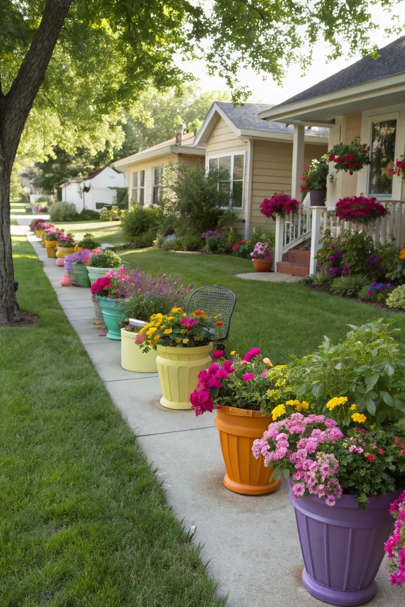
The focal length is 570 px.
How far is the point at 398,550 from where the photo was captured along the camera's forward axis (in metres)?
1.94

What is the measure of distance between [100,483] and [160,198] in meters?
18.9

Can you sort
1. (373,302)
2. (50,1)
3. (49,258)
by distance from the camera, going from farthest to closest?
(49,258), (373,302), (50,1)

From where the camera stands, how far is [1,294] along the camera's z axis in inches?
291

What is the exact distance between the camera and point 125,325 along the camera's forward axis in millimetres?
6211

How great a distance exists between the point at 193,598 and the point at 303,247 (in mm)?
10367

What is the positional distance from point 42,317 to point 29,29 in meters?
5.09

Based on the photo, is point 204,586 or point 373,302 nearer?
point 204,586

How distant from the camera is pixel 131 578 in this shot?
2.48 meters

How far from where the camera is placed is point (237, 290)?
31.5 feet

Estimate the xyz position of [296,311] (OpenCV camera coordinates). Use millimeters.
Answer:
(1344, 108, 8091)

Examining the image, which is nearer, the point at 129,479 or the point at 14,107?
the point at 129,479

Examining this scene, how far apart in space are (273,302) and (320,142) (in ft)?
30.9

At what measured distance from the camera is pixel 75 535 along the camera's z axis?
9.05ft

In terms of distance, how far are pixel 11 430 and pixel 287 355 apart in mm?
2889

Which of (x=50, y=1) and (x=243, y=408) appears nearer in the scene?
(x=243, y=408)

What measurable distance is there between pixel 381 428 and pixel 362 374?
0.24 metres

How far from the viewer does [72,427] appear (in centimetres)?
413

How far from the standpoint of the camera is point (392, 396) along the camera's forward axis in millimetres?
2598

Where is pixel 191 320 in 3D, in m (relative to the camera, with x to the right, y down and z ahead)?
(-0.09, 0.14, 4.69)

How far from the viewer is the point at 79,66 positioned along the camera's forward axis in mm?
10886

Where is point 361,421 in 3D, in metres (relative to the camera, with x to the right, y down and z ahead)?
(0.67, 0.50, 2.41)

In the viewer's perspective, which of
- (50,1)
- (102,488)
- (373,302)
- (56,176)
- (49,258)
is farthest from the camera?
(56,176)
